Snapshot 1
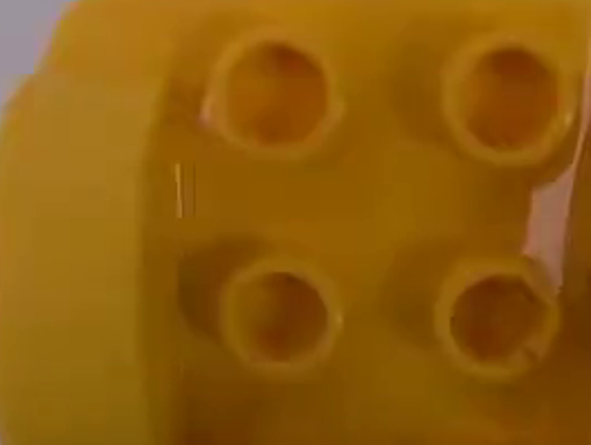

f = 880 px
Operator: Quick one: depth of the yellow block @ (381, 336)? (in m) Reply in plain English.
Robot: The camera is separated from the yellow block @ (381, 336) by 0.07 meters.
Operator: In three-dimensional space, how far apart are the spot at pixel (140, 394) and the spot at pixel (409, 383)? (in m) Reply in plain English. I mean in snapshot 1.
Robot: The spot at pixel (140, 394) and the spot at pixel (409, 383) are 0.02 meters apart.
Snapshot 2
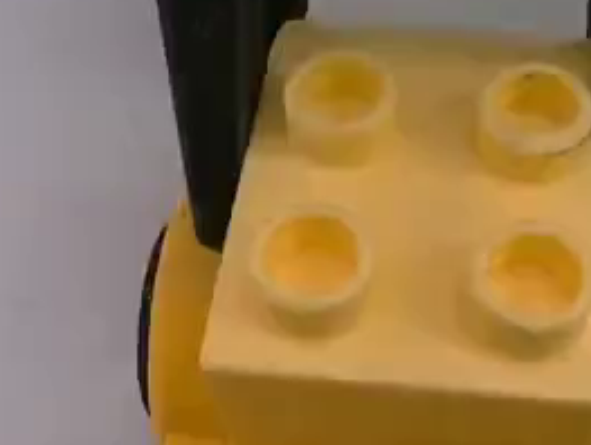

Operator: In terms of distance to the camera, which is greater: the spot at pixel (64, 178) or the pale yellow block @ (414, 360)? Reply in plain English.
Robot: Of the spot at pixel (64, 178) and the pale yellow block @ (414, 360), the one sitting further away is the spot at pixel (64, 178).
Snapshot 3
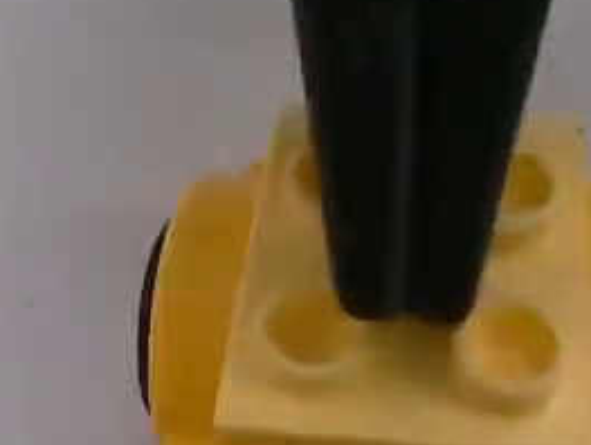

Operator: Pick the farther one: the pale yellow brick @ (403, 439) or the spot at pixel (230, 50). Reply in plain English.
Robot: Of the pale yellow brick @ (403, 439) and the spot at pixel (230, 50), the camera is farther from the spot at pixel (230, 50).
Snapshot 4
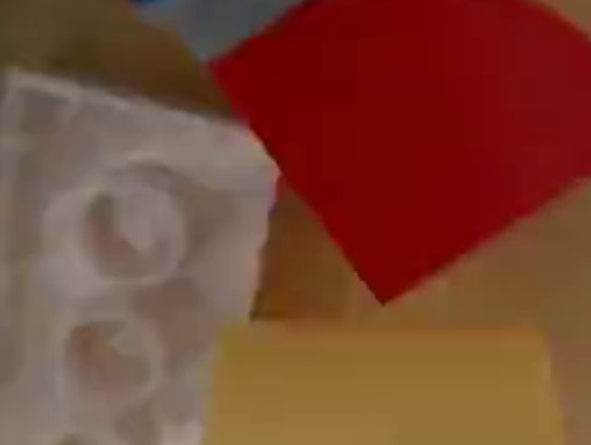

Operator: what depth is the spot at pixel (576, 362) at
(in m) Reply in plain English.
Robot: The spot at pixel (576, 362) has a depth from the camera of 0.11 meters.
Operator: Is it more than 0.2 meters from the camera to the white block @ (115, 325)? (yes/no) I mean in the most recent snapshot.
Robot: No.
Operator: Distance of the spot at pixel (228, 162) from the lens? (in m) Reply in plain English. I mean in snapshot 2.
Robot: From where the picture was taken, the spot at pixel (228, 162) is about 0.08 meters away.
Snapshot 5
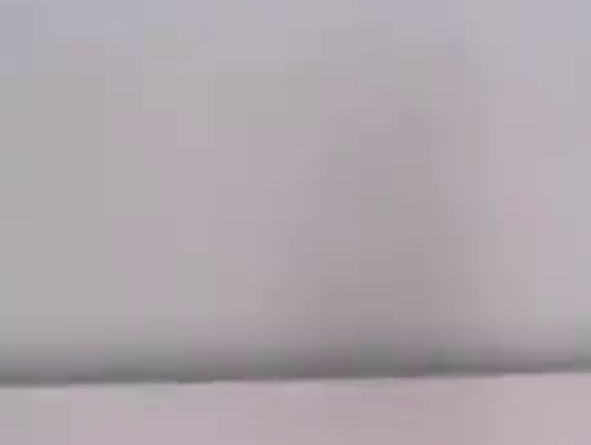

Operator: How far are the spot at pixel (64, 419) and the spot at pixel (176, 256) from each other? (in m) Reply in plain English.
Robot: The estimated distance from the spot at pixel (176, 256) to the spot at pixel (64, 419) is 0.12 meters.
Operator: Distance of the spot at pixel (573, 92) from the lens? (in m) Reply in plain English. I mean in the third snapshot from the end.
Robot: From the lens, the spot at pixel (573, 92) is about 0.15 meters away.
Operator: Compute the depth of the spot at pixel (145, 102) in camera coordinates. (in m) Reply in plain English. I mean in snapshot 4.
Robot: The spot at pixel (145, 102) is at a depth of 0.10 meters.
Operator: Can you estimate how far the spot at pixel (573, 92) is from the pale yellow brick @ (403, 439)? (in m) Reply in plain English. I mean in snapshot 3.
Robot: The distance separating the pale yellow brick @ (403, 439) and the spot at pixel (573, 92) is roughly 0.10 meters.
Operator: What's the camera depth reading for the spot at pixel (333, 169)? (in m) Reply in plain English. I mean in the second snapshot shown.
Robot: Along the camera's viewing axis, the spot at pixel (333, 169) is 0.08 meters out.
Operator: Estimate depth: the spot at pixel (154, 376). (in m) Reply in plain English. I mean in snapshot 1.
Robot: The estimated depth of the spot at pixel (154, 376) from the camera is 0.06 meters.
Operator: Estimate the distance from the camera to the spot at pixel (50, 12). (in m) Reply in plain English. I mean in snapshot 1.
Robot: The spot at pixel (50, 12) has a depth from the camera of 0.13 meters.
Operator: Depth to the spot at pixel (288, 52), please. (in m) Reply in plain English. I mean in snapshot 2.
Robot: The image puts the spot at pixel (288, 52) at a depth of 0.09 meters.
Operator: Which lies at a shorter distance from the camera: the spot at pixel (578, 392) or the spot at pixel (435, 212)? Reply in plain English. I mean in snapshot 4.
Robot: Checking the spot at pixel (578, 392) against the spot at pixel (435, 212), the one with less depth is the spot at pixel (435, 212).
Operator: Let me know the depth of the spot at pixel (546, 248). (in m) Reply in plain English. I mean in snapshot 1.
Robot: Looking through the camera, the spot at pixel (546, 248) is about 0.07 meters away.
